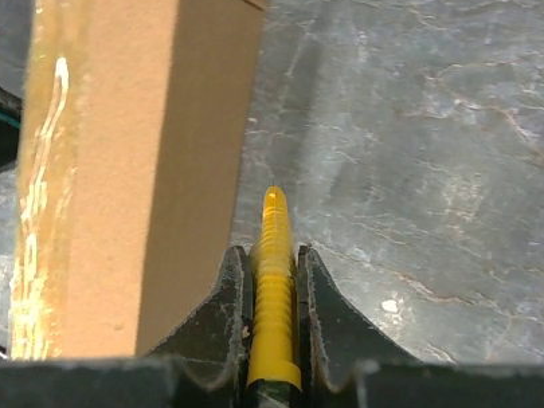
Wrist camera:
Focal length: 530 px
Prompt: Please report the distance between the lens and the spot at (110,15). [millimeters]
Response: About 164 millimeters from the camera.

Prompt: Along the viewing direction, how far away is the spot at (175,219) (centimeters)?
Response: About 18.9 centimeters.

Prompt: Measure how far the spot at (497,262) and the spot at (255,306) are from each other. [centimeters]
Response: I get 16.9 centimeters.

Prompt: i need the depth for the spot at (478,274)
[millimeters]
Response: Close to 242 millimeters.

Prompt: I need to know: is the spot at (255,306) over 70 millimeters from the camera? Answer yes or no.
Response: Yes

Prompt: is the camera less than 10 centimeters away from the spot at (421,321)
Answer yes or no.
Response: No

